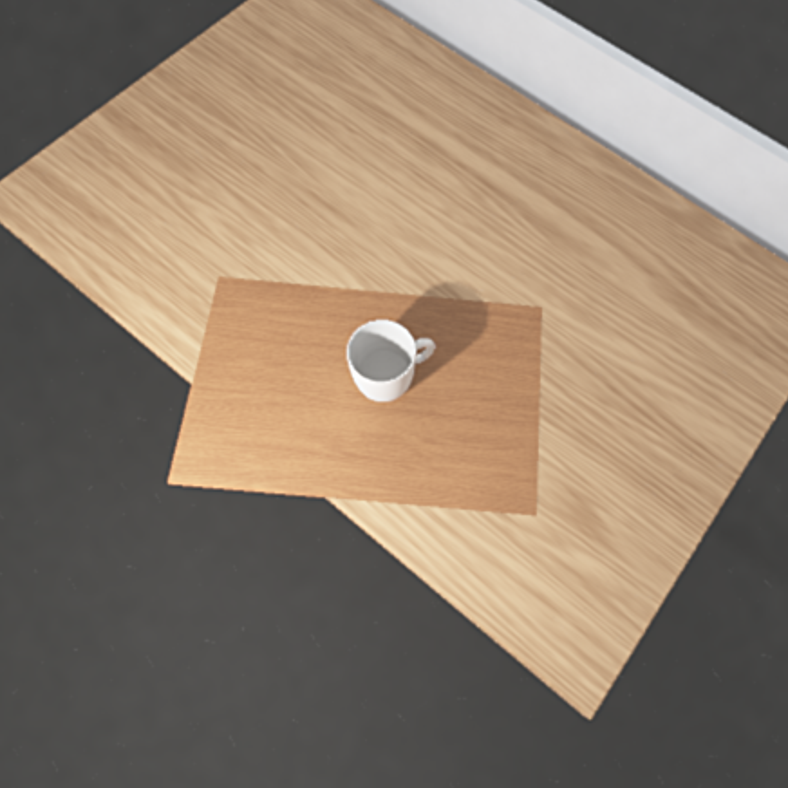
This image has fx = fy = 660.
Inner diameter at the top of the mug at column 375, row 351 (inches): 3.1
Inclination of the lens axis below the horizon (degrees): 70
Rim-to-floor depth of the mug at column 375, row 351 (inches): 3.0
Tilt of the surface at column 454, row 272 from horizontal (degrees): 0
